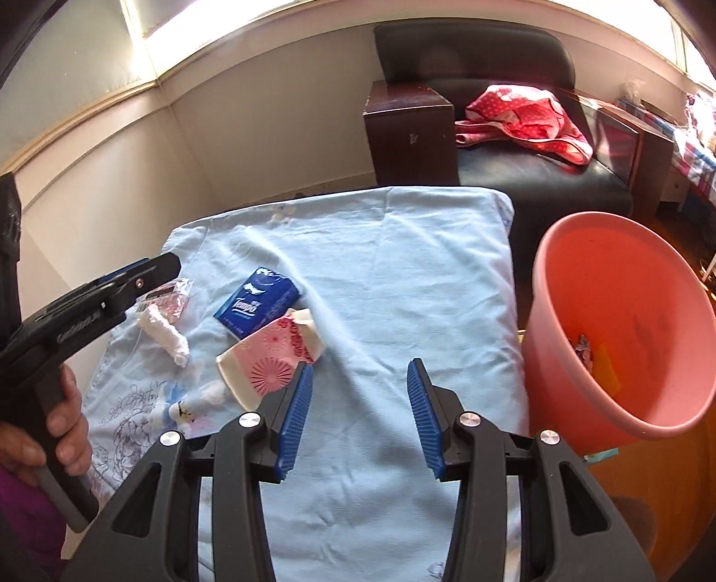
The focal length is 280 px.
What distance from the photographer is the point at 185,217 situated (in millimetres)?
1129

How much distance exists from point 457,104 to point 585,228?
2.556ft

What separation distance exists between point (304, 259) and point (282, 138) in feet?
3.670

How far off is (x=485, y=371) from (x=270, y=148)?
1353mm

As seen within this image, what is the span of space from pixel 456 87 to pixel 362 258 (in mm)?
865

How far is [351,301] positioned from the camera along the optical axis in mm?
254

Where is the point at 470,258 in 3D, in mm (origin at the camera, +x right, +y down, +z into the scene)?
(104, -30, 242)

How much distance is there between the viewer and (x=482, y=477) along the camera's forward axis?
52 mm

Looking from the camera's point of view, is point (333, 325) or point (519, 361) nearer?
point (519, 361)

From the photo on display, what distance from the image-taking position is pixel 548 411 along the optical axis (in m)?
0.177

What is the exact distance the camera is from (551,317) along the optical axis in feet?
0.483

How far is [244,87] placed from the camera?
36.09 inches

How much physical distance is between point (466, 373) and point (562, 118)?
3.168 feet

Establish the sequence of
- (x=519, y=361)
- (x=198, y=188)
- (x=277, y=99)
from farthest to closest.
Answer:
1. (x=198, y=188)
2. (x=277, y=99)
3. (x=519, y=361)

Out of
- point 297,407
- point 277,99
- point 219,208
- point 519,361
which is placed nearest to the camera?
point 297,407

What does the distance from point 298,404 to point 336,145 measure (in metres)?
1.314

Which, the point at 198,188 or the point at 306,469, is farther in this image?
the point at 198,188

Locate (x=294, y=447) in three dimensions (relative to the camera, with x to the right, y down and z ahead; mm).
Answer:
(-21, 52, 81)

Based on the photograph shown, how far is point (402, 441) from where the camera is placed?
0.159 metres

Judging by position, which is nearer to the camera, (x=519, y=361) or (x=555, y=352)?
(x=555, y=352)

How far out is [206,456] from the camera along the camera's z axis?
0.062 metres

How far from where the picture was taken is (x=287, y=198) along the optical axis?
140.8 cm

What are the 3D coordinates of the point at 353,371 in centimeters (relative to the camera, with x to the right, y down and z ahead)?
(-0.4, 6.1, 20.3)
